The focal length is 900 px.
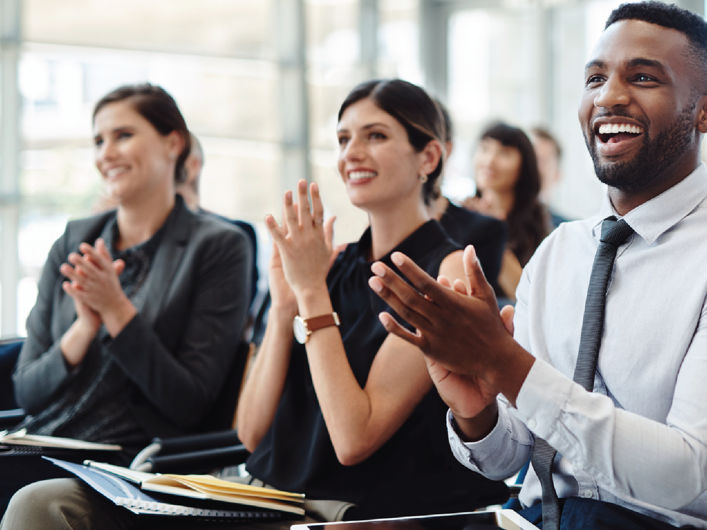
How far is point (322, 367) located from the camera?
5.79ft

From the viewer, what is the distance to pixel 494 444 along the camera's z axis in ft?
4.83

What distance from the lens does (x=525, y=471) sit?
1.81 metres

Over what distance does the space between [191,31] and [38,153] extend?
1573 millimetres

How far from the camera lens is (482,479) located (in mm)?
1834

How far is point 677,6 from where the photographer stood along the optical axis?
1458 mm

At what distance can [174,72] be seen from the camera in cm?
687

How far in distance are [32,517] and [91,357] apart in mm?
704

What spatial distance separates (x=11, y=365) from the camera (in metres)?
2.86

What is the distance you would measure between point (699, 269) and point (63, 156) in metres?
5.67

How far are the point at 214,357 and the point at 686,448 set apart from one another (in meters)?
1.38

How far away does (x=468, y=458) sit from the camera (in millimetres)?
1497

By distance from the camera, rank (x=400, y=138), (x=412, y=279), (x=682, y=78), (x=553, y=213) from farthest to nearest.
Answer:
(x=553, y=213)
(x=400, y=138)
(x=682, y=78)
(x=412, y=279)

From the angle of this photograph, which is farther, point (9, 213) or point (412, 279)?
point (9, 213)

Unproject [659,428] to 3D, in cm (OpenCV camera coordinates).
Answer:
(40, 22, 119)

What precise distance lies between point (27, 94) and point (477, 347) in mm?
5625

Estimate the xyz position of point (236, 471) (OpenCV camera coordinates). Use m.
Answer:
(-0.37, 0.66, 2.89)

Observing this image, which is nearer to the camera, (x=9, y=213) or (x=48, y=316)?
(x=48, y=316)

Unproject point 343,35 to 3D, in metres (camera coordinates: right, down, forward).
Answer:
(-0.08, -1.95, 7.63)

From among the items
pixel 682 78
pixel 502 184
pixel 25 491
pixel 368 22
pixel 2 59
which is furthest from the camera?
pixel 368 22

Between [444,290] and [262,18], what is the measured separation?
21.3ft

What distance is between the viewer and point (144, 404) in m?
2.28

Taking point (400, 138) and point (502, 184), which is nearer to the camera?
point (400, 138)
